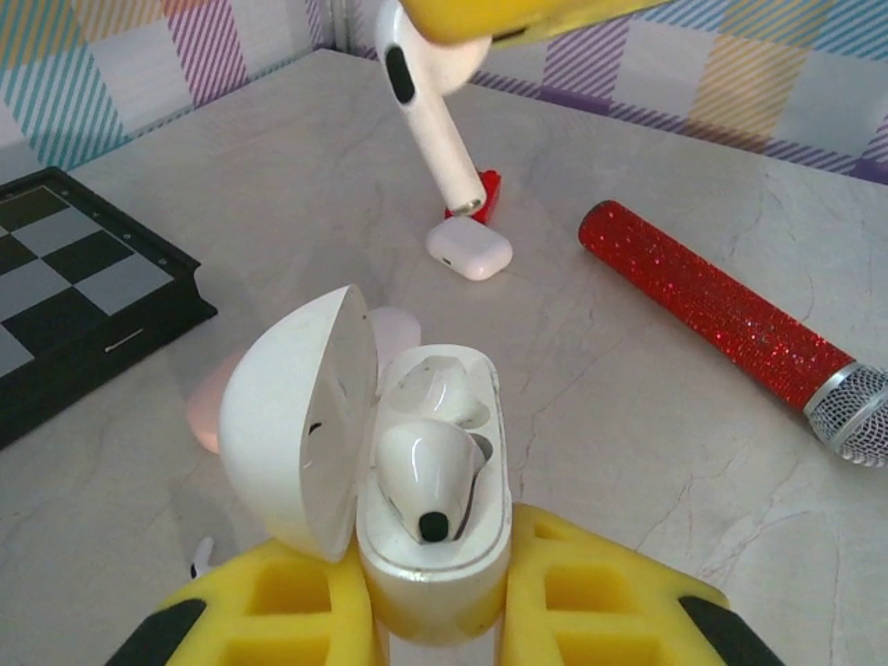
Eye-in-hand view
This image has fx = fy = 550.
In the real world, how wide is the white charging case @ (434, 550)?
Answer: approx. 0.041 m
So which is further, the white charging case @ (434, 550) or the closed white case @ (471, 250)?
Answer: the closed white case
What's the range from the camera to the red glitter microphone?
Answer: approx. 0.323 m
